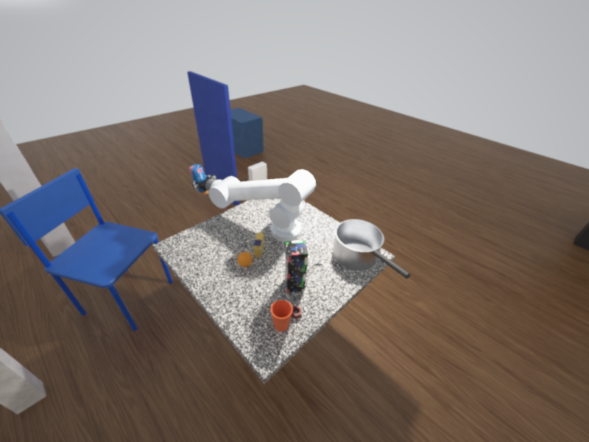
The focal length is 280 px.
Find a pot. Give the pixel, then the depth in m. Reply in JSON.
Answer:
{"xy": [361, 241], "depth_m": 1.308}

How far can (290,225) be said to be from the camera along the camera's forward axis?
123.2 cm

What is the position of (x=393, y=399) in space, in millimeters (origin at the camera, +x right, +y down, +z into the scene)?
(531, 958, 1514)

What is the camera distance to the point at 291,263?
0.97 metres

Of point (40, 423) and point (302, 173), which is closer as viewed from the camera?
point (302, 173)

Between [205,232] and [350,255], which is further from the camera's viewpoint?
[205,232]

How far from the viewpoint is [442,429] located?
1.42 meters

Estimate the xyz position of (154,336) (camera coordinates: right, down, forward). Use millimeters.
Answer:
(-860, 706, 1731)

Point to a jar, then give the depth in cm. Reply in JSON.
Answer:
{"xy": [198, 176], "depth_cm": 143.5}

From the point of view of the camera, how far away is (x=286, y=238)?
1.27 m

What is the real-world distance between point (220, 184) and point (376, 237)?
73.7 centimetres

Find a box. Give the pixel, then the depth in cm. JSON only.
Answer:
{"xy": [258, 244], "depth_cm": 116.6}

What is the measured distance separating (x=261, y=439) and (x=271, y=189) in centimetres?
119.4

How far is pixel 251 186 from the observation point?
1217mm

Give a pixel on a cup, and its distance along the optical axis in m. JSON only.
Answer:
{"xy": [281, 311], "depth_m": 0.960}

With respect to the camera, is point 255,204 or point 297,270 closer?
point 297,270

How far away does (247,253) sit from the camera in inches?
45.00

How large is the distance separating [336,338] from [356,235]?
81.8 centimetres

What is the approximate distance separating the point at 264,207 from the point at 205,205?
1.49 meters

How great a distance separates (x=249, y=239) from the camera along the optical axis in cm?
129.0

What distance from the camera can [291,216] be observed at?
120.4cm
